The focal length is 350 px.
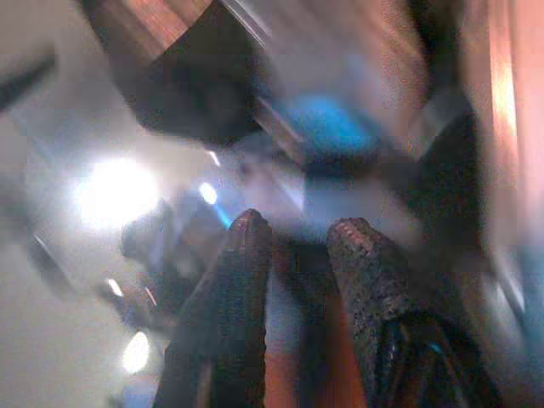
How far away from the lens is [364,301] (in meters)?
0.071

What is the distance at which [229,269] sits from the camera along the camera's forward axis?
71 millimetres

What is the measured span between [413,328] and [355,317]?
0.050 feet

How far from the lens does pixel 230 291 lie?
0.221ft

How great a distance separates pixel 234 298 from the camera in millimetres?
67

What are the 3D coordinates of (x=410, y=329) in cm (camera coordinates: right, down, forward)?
(2.4, 2.2, 6.0)

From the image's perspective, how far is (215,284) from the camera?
6.8 centimetres

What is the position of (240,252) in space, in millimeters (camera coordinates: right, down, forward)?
(-8, 11, 78)

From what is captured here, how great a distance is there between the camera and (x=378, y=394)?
62 mm

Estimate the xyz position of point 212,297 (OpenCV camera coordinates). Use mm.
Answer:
(-12, 18, 65)

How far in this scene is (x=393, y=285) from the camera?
67 mm

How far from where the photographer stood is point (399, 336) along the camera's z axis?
0.060 metres

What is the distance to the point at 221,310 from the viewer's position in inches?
2.52
